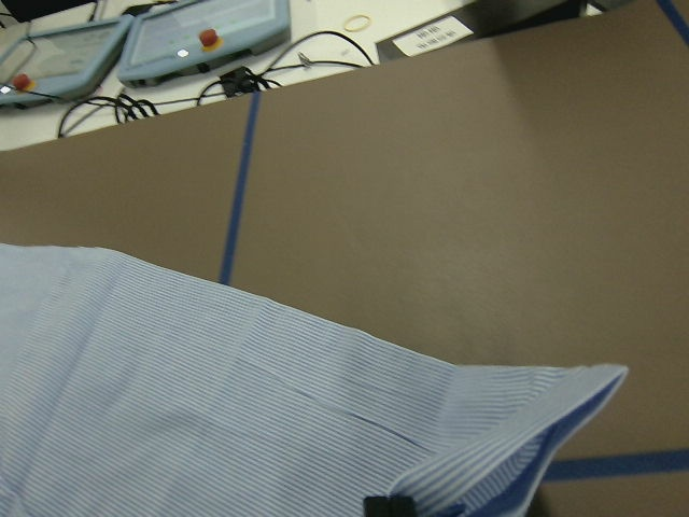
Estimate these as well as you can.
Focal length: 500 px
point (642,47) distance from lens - 429 mm
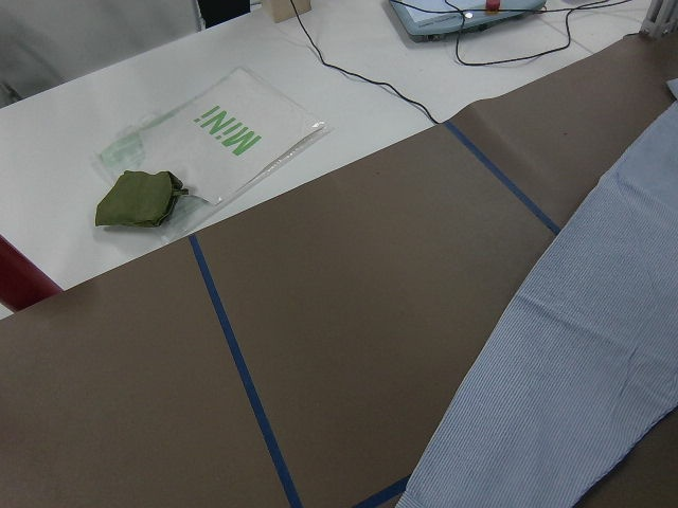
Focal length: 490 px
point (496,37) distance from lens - 1000 mm
